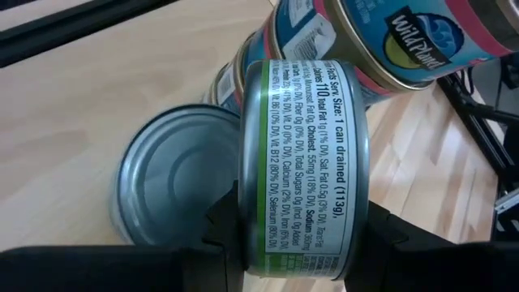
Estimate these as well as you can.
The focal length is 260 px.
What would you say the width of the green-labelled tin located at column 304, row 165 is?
The green-labelled tin located at column 304, row 165: about 0.036 m.
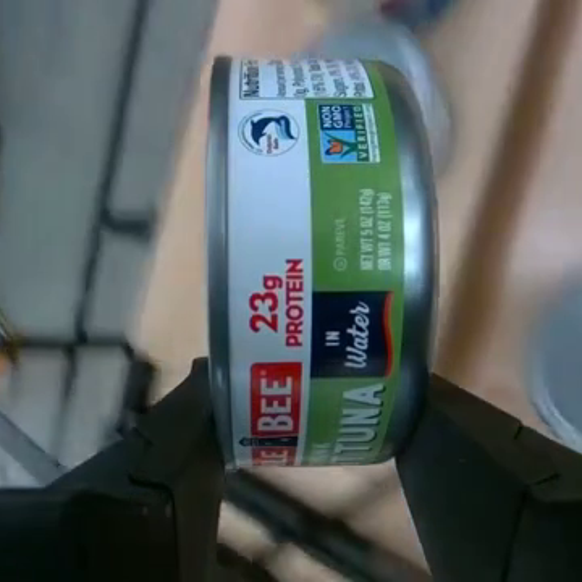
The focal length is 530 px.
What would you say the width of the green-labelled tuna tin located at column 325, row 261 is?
The green-labelled tuna tin located at column 325, row 261: about 0.032 m.
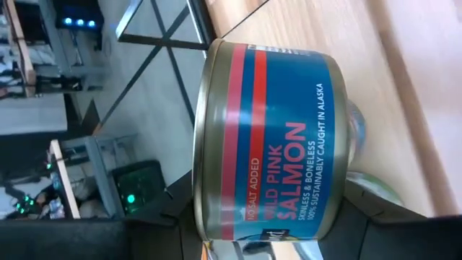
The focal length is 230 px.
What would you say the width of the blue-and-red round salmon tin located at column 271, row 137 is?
The blue-and-red round salmon tin located at column 271, row 137: about 0.047 m.
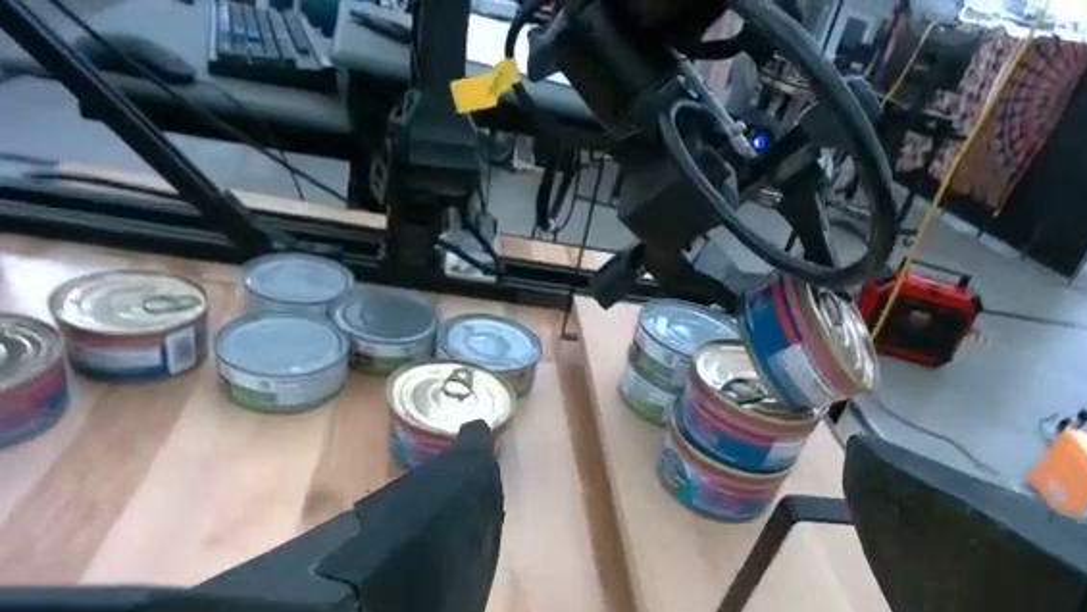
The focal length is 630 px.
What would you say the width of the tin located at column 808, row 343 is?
The tin located at column 808, row 343: about 0.062 m.
